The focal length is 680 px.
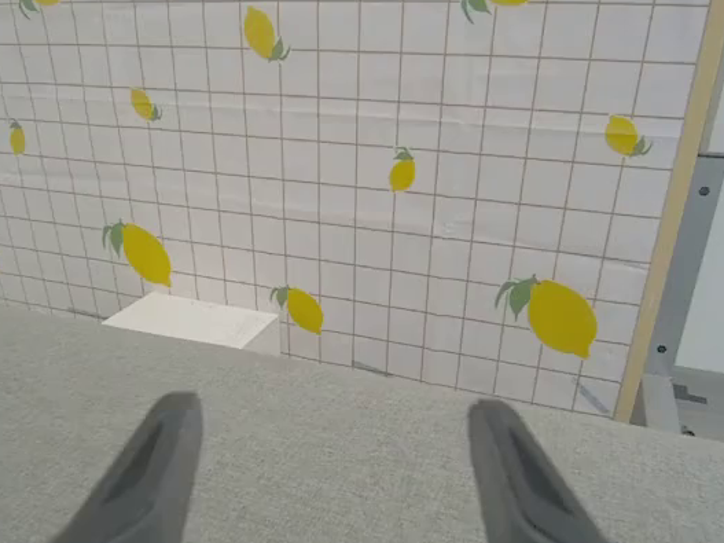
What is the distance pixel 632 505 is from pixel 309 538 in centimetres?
13.0

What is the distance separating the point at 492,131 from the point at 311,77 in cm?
22.2

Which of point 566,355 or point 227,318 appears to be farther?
point 227,318

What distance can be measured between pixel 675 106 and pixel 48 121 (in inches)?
31.78

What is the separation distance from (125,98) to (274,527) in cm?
80.7

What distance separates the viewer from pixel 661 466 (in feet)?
0.979

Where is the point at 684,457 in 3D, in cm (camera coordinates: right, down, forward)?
(14.5, 8.4, 30.7)

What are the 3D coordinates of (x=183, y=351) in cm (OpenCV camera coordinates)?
(-10.4, 4.6, 38.7)

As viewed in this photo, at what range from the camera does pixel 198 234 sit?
37.72 inches

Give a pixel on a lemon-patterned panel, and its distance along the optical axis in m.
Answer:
(283,107), 0.852 m

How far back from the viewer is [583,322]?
2.682 feet

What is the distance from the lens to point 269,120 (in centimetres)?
86.5

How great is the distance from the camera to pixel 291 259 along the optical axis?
3.022 feet

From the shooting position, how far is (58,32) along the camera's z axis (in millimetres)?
919

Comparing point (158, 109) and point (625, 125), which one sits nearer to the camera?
point (625, 125)

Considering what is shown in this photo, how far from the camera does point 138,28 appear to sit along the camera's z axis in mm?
879

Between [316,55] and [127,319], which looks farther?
[127,319]

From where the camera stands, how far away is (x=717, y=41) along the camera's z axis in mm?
691

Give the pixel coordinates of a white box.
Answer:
[193, 322]
